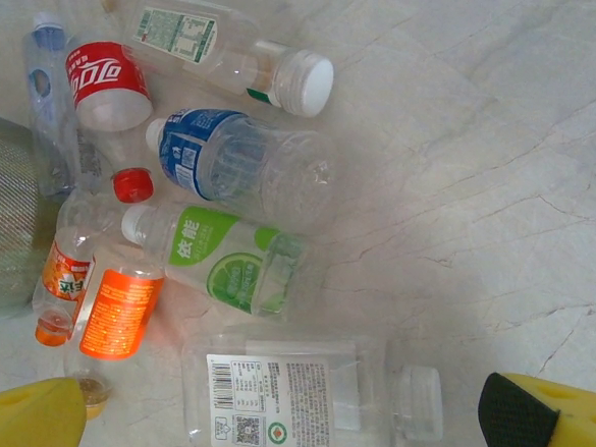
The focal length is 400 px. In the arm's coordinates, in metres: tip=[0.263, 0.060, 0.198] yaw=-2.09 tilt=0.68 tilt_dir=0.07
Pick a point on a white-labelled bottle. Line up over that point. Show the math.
White-labelled bottle: pixel (209, 40)
Where the gripper would land: (399, 322)
Error right in the picture ≈ -0.107 m
Error up in the picture ≈ 0.190 m
Picture right, in the arm's axes = (cos(yaw), sin(yaw)) = (cos(-2.09), sin(-2.09)) = (-0.496, -0.868)
Picture up, in the arm's axes = (-sin(yaw), cos(yaw)) = (0.868, -0.496)
Move = error right × picture right + error up × picture up = -0.107 × (-0.496, -0.868) + 0.190 × (0.868, -0.496) = (0.218, -0.001) m
Target = tip + move = (0.263, 0.060) + (0.218, -0.001) = (0.481, 0.059) m
Length of the move = √(0.218² + (-0.001)²) = 0.218 m
Lined up to begin with (within 0.02 m)? 0.218 ≥ 0.02, so no
